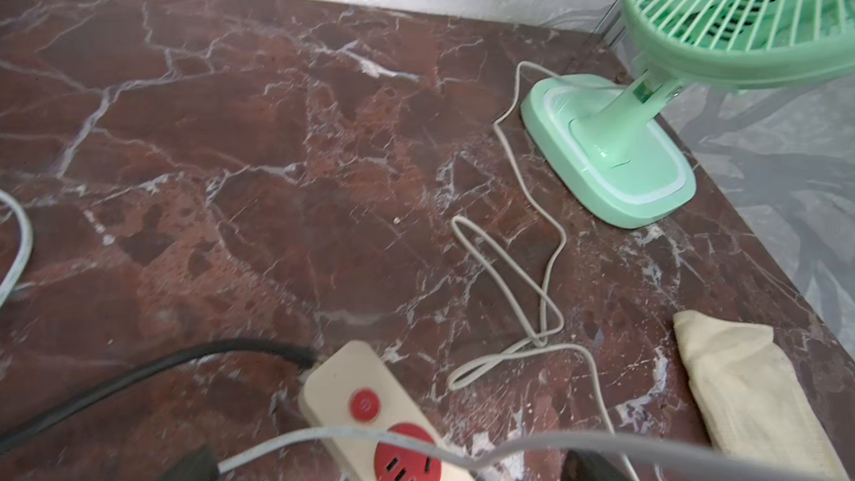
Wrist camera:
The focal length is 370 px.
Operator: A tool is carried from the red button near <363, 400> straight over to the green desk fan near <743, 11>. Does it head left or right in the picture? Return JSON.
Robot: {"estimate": "right"}
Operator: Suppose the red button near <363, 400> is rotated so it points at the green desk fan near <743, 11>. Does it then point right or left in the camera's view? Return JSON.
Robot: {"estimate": "right"}
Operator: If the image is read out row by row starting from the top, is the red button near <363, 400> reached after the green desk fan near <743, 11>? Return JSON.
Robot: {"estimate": "yes"}
